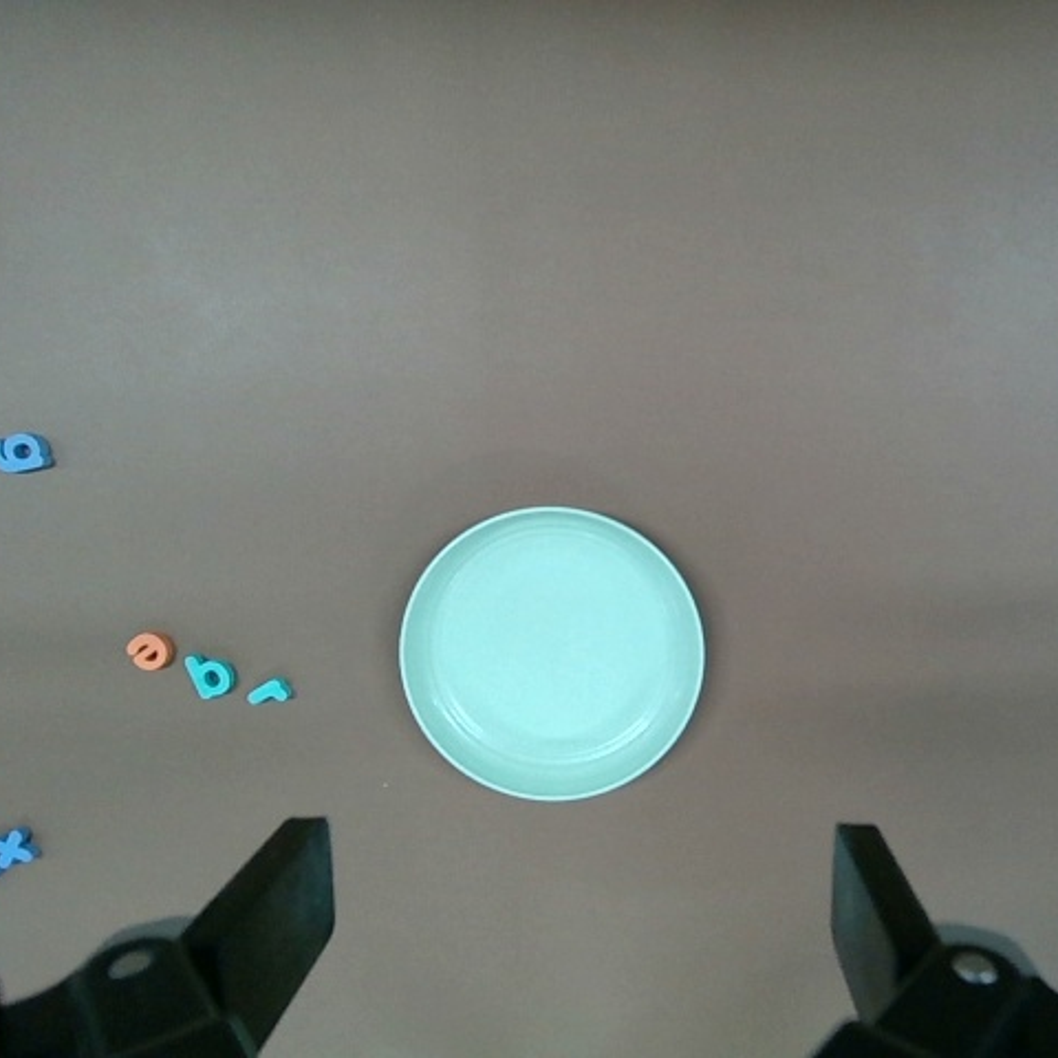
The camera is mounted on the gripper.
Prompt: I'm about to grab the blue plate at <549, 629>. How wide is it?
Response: 19.9cm

